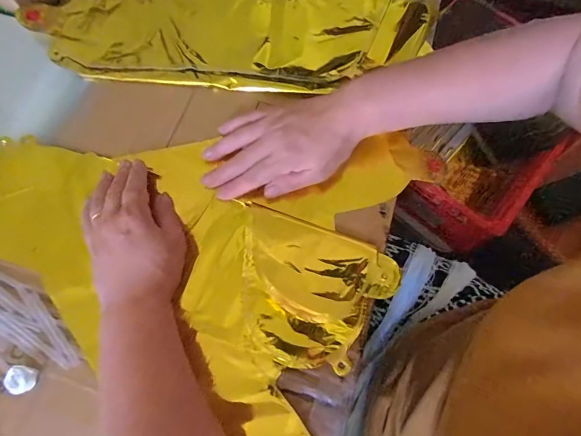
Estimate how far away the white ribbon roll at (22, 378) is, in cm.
29.8
